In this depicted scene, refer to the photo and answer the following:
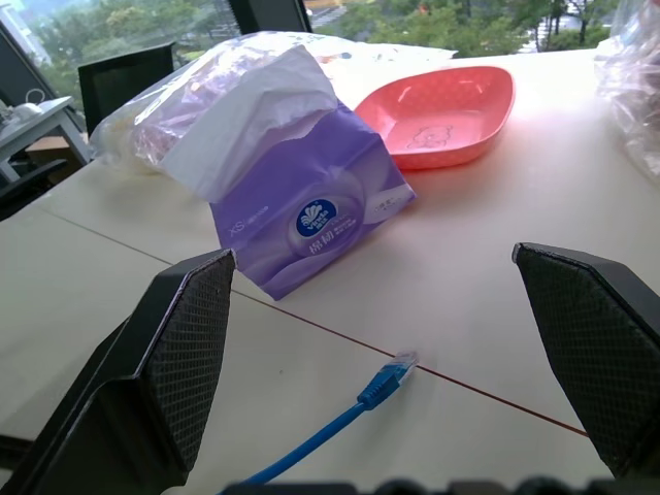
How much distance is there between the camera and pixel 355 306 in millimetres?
268

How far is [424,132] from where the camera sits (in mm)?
406

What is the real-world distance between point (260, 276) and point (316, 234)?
48 millimetres

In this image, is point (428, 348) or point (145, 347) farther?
point (428, 348)

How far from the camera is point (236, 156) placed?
26.8 centimetres

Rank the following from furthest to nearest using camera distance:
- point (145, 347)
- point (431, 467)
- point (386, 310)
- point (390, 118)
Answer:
point (390, 118), point (386, 310), point (431, 467), point (145, 347)

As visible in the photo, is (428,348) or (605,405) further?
(428,348)

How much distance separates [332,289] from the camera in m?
0.29

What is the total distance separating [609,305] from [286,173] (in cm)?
22.5

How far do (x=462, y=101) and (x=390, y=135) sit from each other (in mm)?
77

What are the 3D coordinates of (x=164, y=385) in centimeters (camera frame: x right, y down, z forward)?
(-2.5, 2.2, 6.3)

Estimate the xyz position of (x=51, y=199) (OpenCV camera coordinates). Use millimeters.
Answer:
(-436, -75, 641)

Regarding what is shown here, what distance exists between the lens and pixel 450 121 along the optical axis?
40.5 cm

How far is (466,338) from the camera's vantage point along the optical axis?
0.22m

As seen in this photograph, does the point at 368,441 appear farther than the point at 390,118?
No

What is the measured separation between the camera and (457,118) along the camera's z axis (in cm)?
40.4

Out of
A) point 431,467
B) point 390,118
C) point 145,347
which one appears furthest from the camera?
point 390,118

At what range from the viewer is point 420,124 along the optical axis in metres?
0.42

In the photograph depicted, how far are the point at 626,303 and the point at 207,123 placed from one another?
25.0 cm

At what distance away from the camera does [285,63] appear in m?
0.27

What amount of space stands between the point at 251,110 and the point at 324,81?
59mm

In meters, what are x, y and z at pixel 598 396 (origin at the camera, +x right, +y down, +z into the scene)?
(0.048, 0.026, 0.071)

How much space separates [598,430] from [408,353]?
0.502ft
